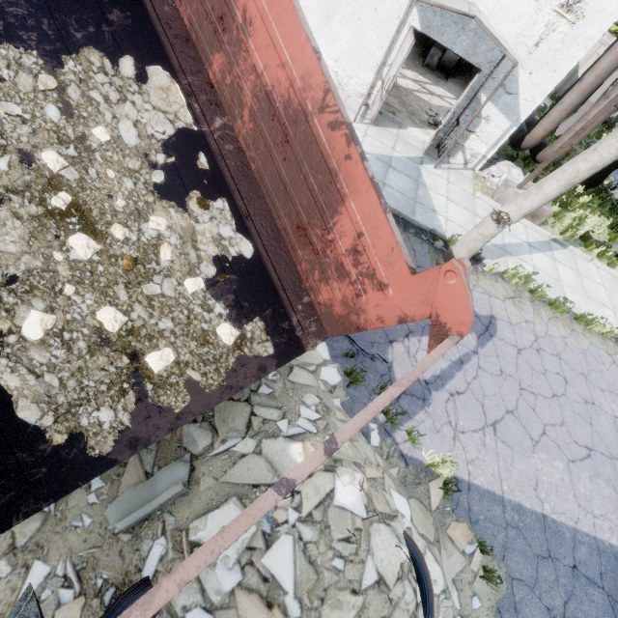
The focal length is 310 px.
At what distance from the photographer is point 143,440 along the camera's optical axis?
2.42 m

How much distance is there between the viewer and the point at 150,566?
2.80 meters

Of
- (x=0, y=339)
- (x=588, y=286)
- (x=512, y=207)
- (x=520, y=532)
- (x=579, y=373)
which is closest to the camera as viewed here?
(x=0, y=339)

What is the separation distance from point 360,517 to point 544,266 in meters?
9.44

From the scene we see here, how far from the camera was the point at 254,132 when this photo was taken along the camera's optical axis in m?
3.16

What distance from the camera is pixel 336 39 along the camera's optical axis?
9320 mm

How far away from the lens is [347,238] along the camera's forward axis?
2.74 metres

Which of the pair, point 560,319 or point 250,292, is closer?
point 250,292

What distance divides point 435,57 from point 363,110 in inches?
305

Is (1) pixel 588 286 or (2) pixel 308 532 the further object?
(1) pixel 588 286

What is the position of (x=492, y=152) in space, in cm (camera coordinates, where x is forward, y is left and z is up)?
(1040, -619, 528)

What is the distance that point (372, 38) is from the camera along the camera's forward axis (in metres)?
9.07

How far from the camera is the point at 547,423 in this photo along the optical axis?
6.04m

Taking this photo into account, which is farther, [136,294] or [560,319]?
[560,319]

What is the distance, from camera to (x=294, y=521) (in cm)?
296

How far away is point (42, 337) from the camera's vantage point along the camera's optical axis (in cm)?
217

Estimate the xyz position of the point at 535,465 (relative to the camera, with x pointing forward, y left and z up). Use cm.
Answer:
(543, -398, -276)

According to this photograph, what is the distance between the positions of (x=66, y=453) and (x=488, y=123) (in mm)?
12705

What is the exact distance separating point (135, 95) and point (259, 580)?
4.49 metres

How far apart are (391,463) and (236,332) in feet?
10.4

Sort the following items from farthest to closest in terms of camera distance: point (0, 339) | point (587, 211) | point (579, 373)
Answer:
point (587, 211) → point (579, 373) → point (0, 339)

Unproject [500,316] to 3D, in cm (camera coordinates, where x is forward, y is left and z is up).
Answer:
(724, -449, -17)

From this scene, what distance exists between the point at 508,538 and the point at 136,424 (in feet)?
17.9
